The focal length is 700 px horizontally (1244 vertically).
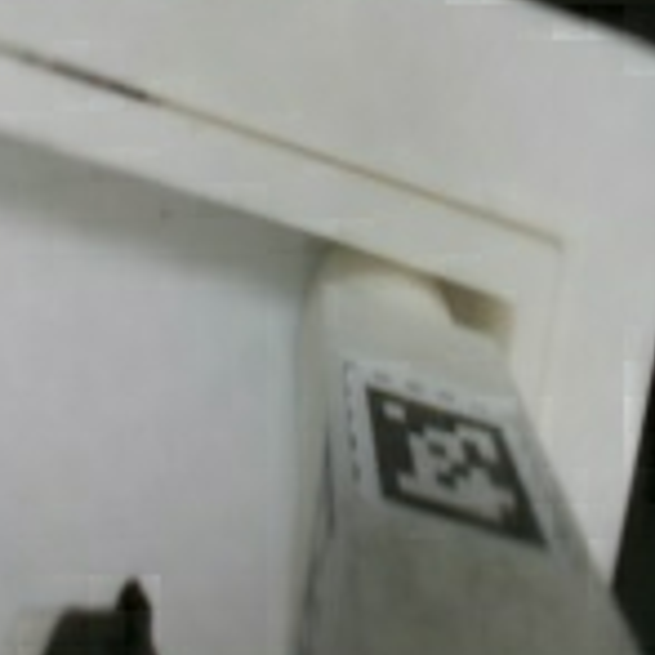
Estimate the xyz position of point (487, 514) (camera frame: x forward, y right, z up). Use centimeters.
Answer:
(8.1, 1.9, -1.2)

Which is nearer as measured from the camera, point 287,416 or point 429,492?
point 429,492

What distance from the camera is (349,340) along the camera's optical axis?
10.7cm

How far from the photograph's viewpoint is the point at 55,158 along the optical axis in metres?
0.138

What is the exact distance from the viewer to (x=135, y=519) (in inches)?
5.98

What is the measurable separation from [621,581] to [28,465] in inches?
5.19

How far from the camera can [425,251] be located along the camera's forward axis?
0.118 meters

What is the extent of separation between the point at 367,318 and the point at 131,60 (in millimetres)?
43

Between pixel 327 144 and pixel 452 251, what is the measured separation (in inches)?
0.93

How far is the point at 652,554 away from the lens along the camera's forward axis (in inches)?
6.42

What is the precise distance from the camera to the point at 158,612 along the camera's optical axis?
15.6 cm

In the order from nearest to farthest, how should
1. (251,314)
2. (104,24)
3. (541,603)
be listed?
(541,603), (104,24), (251,314)

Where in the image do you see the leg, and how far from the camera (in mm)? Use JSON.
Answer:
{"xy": [447, 505], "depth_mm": 80}

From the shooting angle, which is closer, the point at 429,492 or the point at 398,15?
the point at 429,492

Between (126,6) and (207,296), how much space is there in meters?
0.043

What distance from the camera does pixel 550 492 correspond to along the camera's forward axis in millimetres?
89

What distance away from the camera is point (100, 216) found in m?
0.140

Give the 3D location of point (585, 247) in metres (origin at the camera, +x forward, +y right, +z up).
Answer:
(0.119, 0.045, 0.008)
